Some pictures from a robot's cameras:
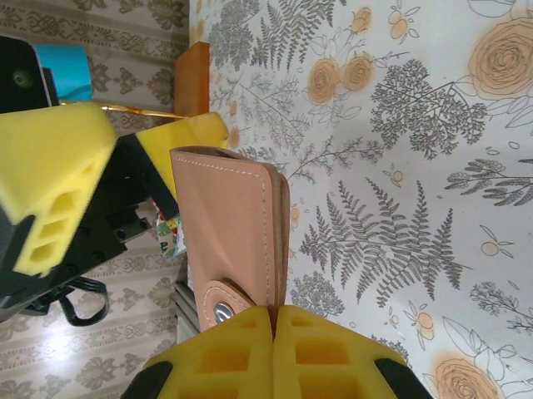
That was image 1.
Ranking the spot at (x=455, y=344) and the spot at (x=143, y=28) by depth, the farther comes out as the spot at (x=143, y=28).
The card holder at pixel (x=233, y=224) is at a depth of 3.8 inches.
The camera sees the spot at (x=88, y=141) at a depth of 4.0 inches.
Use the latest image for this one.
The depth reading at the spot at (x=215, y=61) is 18.9 inches.
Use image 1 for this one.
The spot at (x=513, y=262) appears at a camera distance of 6.8 inches.
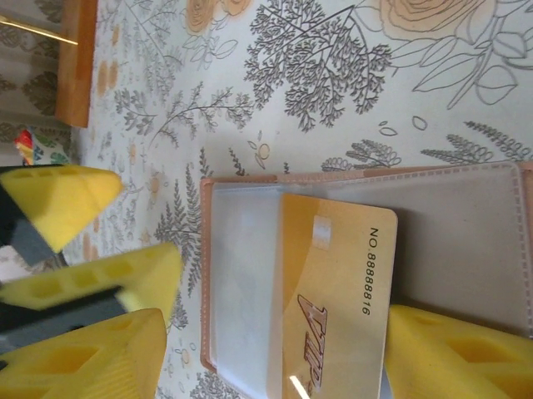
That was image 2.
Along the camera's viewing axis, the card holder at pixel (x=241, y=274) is 6.0 inches out.
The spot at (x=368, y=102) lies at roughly 4.4 inches from the camera.
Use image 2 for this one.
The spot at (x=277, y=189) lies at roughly 5.4 inches from the camera.
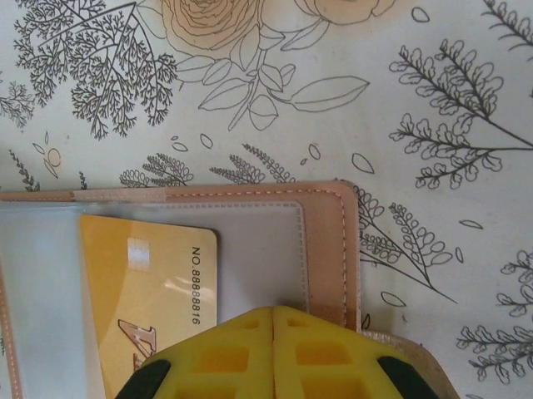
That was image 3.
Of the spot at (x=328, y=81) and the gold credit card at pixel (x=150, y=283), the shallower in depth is the spot at (x=328, y=81).
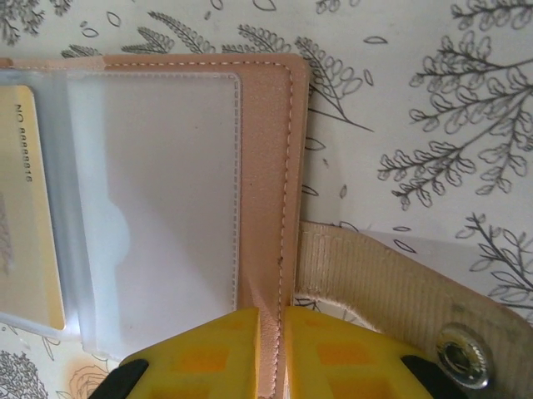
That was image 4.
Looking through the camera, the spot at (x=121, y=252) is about 4.1 inches away.
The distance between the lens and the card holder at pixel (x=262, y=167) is 3.2 inches.
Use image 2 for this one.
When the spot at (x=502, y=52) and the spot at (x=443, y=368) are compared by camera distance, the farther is the spot at (x=502, y=52).
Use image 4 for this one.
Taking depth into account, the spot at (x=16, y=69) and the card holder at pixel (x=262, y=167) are 3.7 inches apart.
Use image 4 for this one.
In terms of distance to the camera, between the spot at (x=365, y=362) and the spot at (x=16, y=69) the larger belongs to the spot at (x=16, y=69).
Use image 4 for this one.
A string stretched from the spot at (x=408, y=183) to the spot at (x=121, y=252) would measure 3.4 inches.
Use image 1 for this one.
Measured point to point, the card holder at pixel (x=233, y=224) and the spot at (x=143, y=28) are 25.2 inches apart.
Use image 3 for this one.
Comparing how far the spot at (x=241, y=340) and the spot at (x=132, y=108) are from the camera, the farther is the spot at (x=132, y=108).
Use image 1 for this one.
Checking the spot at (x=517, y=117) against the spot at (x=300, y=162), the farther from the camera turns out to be the spot at (x=300, y=162).
